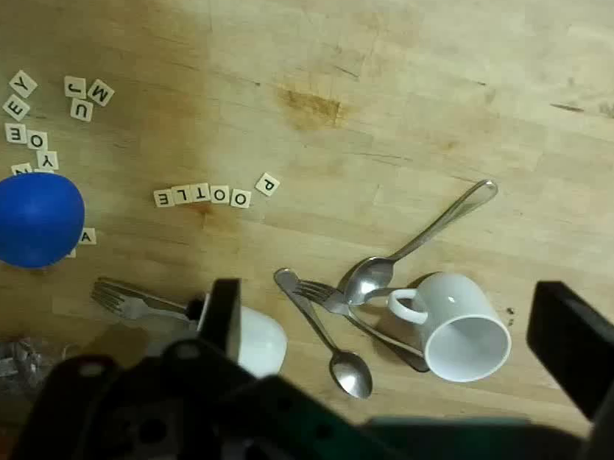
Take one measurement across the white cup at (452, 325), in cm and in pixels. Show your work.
True size ≈ 11.2 cm
Opposite edges: (422, 281), (487, 376)
Size in pixels = sqrt((487 - 422)^2 + (376 - 281)^2) = 115 px
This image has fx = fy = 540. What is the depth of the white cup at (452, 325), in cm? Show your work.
Depth = focal length * true size / size in pixels = 540 * 11.2 / 115 = 52.6 cm
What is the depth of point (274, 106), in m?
0.50
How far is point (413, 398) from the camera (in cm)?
66.9
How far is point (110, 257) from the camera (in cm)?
58.1
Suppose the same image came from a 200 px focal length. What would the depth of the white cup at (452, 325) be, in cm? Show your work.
Depth = focal length * true size / size in pixels = 200 * 11.2 / 115 = 19.5 cm
